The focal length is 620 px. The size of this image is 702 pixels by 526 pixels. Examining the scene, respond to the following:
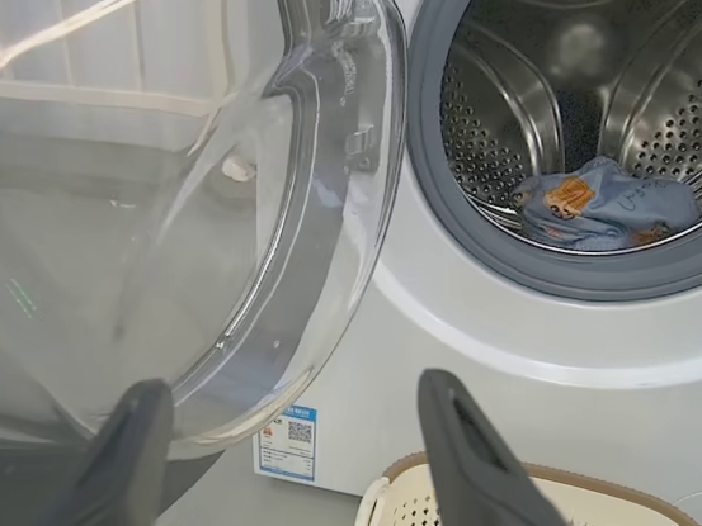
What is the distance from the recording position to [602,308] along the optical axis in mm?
548

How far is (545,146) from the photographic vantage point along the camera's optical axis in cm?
82.8

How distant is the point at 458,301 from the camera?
570 millimetres

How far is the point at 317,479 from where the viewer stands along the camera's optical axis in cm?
68.2

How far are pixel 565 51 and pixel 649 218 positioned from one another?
26.3cm

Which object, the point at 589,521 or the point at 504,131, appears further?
the point at 504,131

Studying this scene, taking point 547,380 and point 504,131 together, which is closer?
point 547,380

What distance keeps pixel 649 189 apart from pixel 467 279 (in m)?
0.215

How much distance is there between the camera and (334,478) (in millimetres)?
676

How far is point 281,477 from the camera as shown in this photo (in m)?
0.696

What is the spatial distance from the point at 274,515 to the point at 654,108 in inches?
25.97

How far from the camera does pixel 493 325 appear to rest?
1.882ft

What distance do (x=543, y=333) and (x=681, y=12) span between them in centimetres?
43.2

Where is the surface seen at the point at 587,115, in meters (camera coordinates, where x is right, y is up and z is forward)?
(0.291, 0.182, 0.799)

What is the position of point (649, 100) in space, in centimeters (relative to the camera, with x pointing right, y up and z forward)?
(36.0, 19.7, 78.3)

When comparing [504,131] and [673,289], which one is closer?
[673,289]

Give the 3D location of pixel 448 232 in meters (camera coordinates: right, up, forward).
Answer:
(0.083, 0.026, 0.551)

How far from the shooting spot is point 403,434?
62.8cm

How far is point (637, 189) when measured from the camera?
0.625 m

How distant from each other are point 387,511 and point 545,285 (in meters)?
0.241

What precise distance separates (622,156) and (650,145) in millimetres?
36
